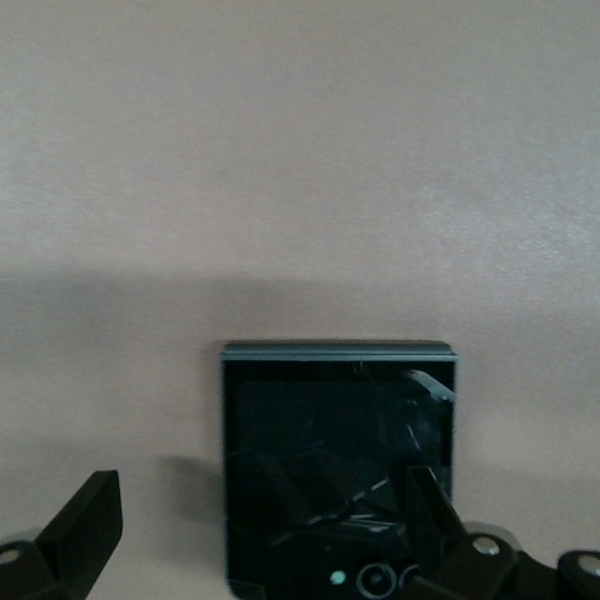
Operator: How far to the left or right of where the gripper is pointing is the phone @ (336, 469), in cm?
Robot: Approximately 2.3 cm right.
